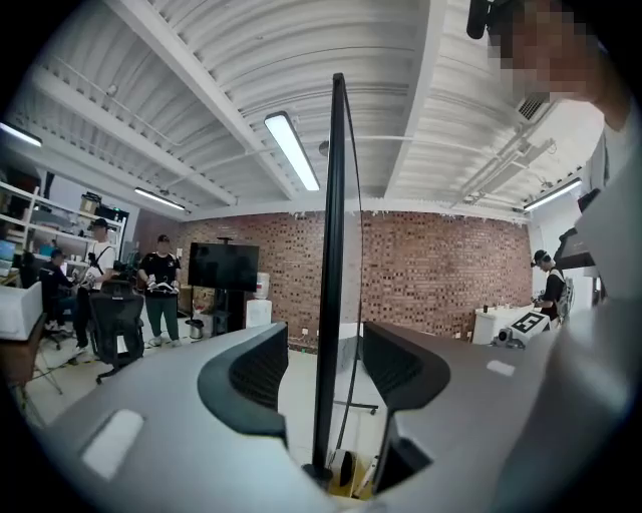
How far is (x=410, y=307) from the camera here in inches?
80.84

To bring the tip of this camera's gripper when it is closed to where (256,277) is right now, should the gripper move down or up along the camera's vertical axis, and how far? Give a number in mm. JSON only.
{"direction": "down", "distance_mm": 340}

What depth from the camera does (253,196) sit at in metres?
2.974

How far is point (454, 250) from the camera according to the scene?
203.5 cm

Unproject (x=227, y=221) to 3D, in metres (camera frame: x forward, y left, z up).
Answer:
(3.021, 2.271, 0.705)

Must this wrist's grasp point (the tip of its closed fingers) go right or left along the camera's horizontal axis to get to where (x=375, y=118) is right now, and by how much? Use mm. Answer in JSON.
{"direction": "right", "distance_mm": 479}

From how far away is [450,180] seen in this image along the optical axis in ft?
6.053

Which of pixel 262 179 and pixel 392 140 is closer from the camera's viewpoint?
pixel 392 140

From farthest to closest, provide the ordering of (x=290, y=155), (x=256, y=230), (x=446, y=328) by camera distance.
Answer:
1. (x=256, y=230)
2. (x=446, y=328)
3. (x=290, y=155)

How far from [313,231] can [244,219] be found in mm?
1602

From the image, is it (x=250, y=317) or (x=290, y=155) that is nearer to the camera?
(x=290, y=155)

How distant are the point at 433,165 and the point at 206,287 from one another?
3918 millimetres

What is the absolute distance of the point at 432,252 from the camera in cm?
210.9

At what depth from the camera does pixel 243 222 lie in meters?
2.933

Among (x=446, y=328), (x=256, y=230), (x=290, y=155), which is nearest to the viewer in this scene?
(x=290, y=155)

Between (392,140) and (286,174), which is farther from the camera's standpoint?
(286,174)

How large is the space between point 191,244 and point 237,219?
113.3 centimetres

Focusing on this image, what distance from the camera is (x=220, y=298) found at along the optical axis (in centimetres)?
221.5

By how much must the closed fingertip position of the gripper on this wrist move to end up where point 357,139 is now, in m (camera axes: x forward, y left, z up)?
(1.383, -0.343, 1.372)

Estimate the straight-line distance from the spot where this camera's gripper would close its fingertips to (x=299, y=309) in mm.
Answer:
2504

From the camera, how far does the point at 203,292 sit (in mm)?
2404

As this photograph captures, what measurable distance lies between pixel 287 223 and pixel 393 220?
6.157 ft

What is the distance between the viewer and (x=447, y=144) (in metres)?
1.155

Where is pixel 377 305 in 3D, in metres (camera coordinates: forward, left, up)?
(2.144, -0.759, -0.790)

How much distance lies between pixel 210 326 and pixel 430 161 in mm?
4352

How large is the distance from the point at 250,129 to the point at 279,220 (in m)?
1.660

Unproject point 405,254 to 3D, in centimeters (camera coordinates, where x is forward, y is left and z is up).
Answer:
(219.2, -121.9, -3.3)
